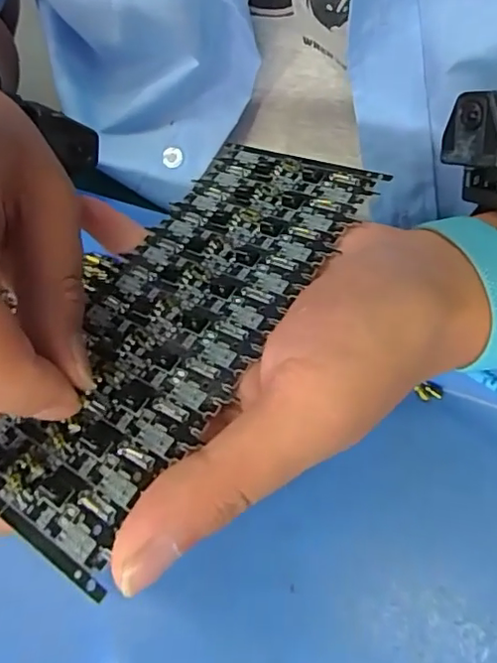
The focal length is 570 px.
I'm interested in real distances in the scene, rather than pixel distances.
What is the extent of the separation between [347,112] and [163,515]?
8.90 inches

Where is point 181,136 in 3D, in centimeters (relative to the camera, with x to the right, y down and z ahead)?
(-3.8, -11.1, 30.9)

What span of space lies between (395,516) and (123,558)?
0.14m

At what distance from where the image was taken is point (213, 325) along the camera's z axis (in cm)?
19.6

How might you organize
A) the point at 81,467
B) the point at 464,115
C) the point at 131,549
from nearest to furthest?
1. the point at 131,549
2. the point at 81,467
3. the point at 464,115

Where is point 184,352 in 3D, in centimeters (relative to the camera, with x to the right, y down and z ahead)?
(-2.1, 0.5, 19.2)

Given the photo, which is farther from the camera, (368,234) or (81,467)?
(368,234)

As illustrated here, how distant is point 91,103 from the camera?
335 mm

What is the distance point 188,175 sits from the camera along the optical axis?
12.19 inches

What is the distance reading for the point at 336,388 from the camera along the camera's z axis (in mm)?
153

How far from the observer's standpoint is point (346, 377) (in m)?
0.15

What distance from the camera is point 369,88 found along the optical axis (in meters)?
0.25

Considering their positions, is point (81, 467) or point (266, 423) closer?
point (266, 423)

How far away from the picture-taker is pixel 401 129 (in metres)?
0.26

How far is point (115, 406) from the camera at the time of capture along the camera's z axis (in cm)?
18.6

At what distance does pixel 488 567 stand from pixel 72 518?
16.6cm

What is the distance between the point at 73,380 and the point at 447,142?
16.0cm

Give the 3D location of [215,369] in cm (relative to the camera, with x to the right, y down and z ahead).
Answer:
(-1.0, 1.0, 18.5)

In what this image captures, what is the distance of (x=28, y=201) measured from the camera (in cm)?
18.1

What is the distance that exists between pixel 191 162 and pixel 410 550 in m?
0.21

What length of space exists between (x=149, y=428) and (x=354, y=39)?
17.4 centimetres

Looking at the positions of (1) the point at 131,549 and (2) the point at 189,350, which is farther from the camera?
(2) the point at 189,350

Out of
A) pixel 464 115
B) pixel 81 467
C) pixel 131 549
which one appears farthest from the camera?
pixel 464 115
